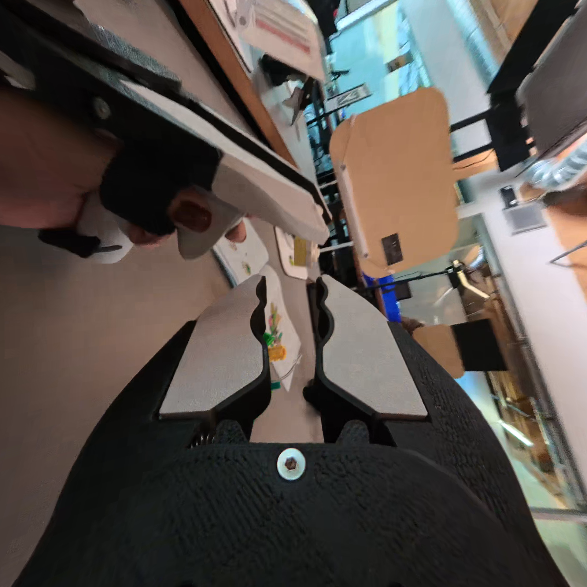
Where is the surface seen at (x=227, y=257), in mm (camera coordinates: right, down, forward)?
(-89, -49, 331)

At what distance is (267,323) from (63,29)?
1.145 feet

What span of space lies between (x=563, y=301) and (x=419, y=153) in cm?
398.8

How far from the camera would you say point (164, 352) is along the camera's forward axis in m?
0.08

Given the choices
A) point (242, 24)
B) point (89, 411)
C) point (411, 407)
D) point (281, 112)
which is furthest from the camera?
point (281, 112)

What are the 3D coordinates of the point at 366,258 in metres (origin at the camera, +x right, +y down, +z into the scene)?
(0.164, -0.078, 0.555)

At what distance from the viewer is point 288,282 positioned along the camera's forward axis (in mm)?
542

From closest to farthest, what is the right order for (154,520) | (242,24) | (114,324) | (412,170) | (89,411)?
(154,520) → (89,411) → (114,324) → (242,24) → (412,170)

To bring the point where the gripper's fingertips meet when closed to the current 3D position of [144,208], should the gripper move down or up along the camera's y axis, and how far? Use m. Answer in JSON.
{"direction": "up", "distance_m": 0.025}

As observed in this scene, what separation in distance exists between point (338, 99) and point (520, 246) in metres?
3.25

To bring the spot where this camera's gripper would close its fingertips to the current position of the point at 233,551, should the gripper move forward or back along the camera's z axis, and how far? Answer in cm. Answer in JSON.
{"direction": "back", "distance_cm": 10.5}

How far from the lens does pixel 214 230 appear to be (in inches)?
4.42

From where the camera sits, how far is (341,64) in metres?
4.53

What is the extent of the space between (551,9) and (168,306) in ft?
2.78

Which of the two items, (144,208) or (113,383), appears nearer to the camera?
(144,208)

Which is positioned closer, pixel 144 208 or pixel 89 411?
pixel 144 208

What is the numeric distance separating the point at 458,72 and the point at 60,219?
5.36 meters

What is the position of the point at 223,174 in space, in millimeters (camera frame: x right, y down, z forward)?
(-25, -43, 89)

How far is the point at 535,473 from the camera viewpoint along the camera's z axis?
2.95m

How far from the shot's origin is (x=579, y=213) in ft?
10.00

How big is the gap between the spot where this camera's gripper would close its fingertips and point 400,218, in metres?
0.49

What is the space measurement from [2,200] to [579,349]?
14.868 feet

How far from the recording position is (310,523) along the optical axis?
42 mm

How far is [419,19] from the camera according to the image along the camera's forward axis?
4168 mm

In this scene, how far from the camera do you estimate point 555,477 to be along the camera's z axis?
2.88 metres

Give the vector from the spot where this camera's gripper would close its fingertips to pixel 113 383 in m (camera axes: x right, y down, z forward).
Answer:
(-0.127, 0.072, 0.031)

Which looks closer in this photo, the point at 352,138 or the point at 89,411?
the point at 89,411
